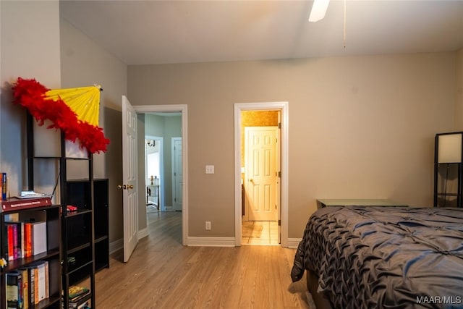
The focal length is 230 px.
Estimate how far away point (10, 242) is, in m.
1.289
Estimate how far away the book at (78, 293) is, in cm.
171.8
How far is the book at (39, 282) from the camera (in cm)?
139.8
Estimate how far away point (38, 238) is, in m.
1.402
